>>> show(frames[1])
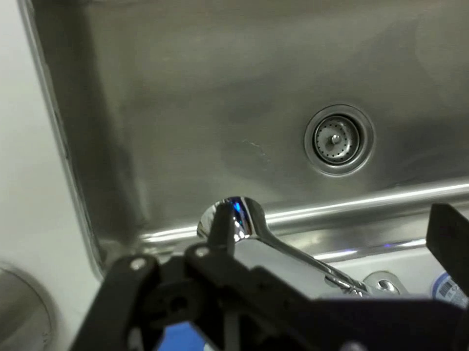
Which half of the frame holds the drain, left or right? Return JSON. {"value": "right"}
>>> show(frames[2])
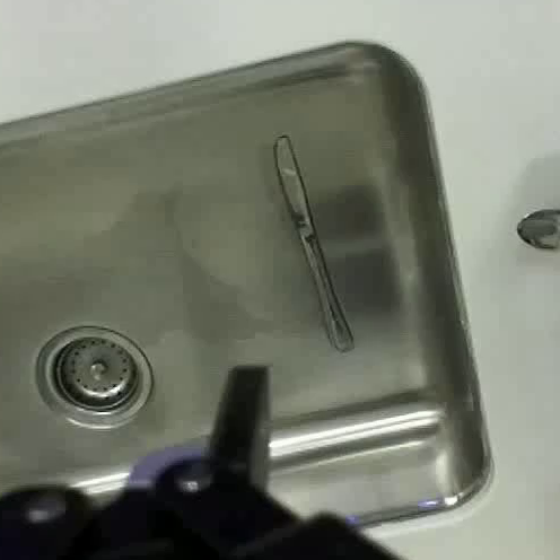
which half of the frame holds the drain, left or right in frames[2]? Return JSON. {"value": "left"}
